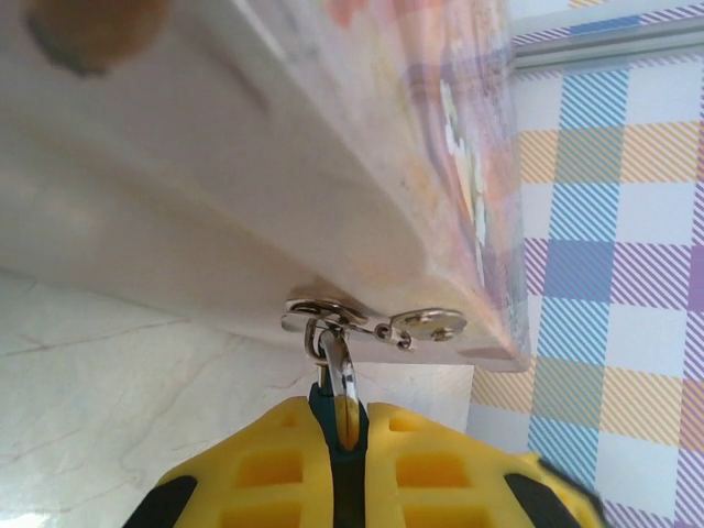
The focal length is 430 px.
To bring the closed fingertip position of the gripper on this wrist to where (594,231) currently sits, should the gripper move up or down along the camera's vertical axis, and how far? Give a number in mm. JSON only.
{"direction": "up", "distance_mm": 85}

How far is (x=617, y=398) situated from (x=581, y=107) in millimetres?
435

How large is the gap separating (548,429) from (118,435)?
62.6 cm

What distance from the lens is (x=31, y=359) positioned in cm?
11.4

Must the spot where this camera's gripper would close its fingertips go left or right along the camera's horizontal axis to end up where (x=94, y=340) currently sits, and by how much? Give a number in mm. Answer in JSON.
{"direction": "left", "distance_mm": 76}

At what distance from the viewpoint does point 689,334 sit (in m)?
0.56

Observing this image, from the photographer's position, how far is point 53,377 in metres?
0.12

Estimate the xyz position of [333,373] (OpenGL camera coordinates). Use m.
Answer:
(-0.002, -0.020, -0.081)

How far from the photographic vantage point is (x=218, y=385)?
0.18m

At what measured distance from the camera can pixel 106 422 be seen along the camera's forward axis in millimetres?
134

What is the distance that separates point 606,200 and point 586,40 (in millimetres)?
245

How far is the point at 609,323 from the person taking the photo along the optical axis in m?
0.60

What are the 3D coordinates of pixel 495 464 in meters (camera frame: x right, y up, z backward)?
(0.023, -0.030, -0.065)

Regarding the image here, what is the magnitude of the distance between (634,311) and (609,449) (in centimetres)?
19.0

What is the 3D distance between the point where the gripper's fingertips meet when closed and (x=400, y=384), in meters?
0.28

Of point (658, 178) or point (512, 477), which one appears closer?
point (512, 477)

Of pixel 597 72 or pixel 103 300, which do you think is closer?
pixel 103 300

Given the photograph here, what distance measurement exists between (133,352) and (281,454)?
91 mm

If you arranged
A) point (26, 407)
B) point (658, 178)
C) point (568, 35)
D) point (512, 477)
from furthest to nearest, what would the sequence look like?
point (568, 35) > point (658, 178) > point (26, 407) > point (512, 477)

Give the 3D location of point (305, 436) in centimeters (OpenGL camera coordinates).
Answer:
(-0.7, -3.0, -7.5)

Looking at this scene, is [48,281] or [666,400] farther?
[666,400]

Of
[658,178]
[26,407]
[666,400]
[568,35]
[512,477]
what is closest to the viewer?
[512,477]

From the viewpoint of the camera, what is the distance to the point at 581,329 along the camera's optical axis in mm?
617

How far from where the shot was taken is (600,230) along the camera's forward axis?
626mm

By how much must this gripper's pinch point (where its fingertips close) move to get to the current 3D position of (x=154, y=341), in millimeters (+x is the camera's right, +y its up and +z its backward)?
(-66, 9, -55)

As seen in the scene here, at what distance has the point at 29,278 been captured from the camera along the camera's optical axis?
0.366 ft

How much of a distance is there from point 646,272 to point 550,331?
0.492 feet
